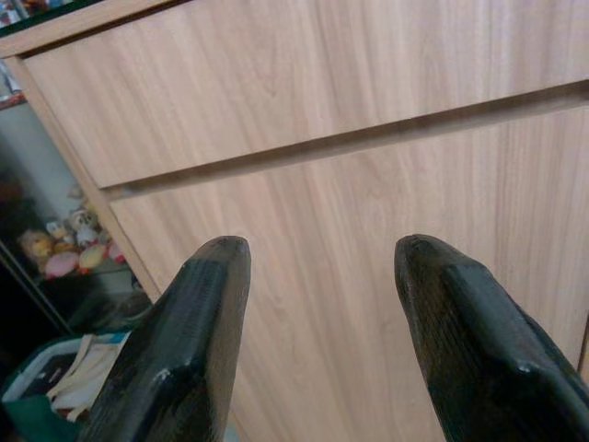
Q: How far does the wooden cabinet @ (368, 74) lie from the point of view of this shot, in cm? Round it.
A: That's 33 cm.
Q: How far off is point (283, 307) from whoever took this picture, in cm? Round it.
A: The depth is 49 cm.
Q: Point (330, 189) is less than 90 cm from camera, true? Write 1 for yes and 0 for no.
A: 1
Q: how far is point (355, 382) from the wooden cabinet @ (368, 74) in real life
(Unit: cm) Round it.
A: Roughly 44 cm in a straight line.
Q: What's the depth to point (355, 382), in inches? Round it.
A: Approximately 22 in.
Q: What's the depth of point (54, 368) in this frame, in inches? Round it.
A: 35 in from the camera.
